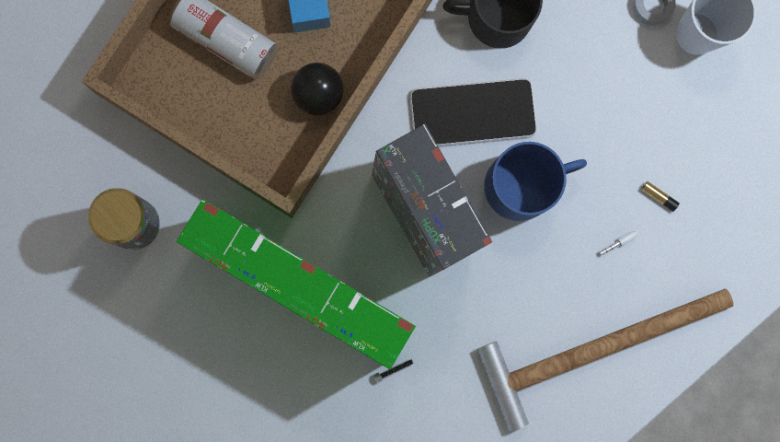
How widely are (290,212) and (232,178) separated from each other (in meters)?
0.086

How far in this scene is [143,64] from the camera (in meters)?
1.530

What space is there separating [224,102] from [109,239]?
0.820ft

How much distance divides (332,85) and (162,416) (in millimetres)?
466

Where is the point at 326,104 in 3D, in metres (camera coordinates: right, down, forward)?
(-0.079, -0.144, 1.481)

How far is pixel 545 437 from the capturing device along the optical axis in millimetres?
1513

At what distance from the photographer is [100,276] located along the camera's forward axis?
150.9 centimetres

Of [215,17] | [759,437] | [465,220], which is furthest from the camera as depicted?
[759,437]

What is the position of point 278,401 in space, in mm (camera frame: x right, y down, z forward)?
(-141, 228, 1504)

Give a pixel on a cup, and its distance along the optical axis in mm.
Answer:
(715,24), 1560 mm

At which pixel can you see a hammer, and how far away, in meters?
(587, 353), 1.499 meters

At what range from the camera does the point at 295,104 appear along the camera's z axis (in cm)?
150.4

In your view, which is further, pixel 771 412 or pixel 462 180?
pixel 771 412

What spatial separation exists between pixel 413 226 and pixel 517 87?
28.7 cm

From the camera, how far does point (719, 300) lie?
4.957 ft

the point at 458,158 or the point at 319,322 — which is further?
the point at 458,158

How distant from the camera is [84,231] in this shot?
1.513m

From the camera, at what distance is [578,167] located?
146.8 centimetres

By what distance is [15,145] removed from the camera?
1518 mm
